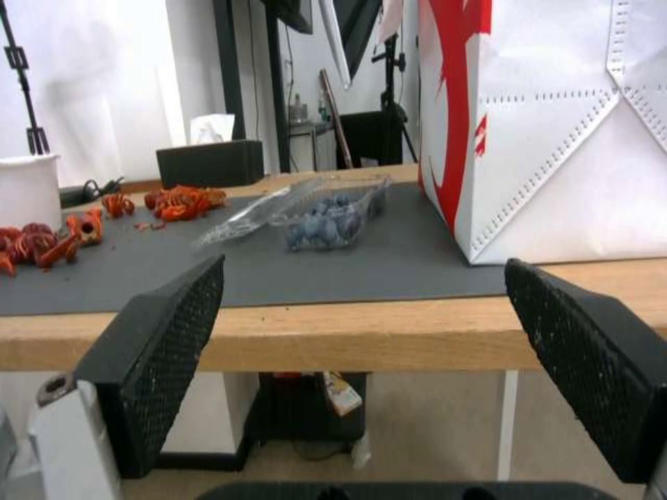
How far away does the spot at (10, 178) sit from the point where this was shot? 43.7 cm.
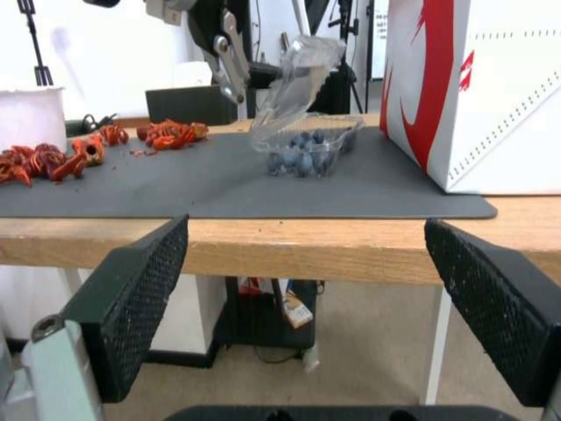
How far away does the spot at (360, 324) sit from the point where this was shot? 130.4 cm.
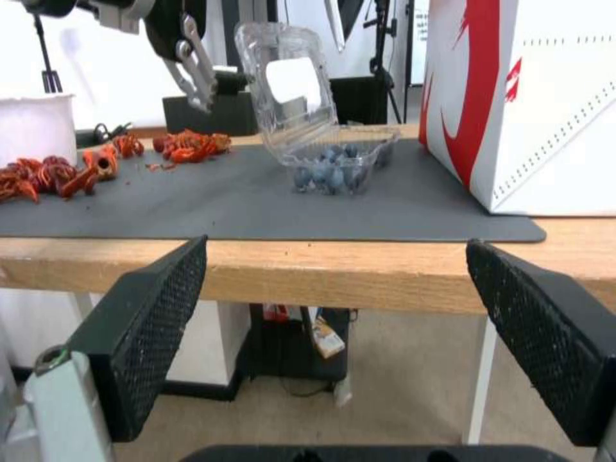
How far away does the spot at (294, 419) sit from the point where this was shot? 107.1 cm.
